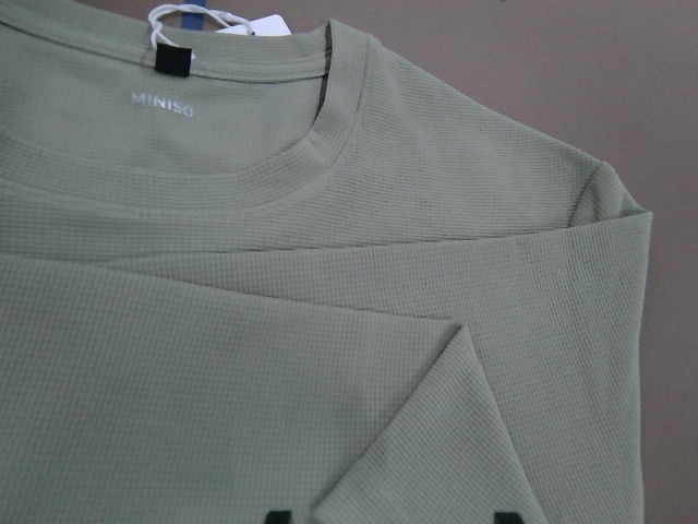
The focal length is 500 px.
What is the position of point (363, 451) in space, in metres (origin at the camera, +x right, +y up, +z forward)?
(0.005, -0.077, 0.202)

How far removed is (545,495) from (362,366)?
0.335 feet

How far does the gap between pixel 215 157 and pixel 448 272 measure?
12.0cm

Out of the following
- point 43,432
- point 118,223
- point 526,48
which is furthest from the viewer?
point 526,48

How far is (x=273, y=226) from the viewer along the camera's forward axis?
0.22 m

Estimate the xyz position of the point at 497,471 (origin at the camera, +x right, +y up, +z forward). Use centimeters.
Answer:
(6.4, -9.2, 21.9)

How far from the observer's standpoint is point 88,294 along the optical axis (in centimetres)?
18.4

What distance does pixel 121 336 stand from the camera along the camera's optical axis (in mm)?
185

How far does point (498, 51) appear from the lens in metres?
0.31

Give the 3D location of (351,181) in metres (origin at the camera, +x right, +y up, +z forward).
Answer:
(0.001, 0.038, 0.241)

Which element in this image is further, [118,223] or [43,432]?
[118,223]

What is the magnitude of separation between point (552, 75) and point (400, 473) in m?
0.26

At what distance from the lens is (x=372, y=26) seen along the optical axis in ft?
0.92

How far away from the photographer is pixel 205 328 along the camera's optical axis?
196 mm

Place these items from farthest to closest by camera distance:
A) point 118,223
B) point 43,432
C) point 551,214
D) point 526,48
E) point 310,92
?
point 526,48 > point 551,214 > point 310,92 > point 118,223 > point 43,432

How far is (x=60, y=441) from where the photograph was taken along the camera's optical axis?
16.9 cm

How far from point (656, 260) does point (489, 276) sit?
0.412ft

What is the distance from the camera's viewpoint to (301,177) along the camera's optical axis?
23.2cm

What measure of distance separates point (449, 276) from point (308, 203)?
3.01 inches

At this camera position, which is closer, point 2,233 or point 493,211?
point 2,233

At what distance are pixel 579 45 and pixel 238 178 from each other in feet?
0.86

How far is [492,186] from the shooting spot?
0.27m

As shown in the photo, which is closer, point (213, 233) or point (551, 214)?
point (213, 233)
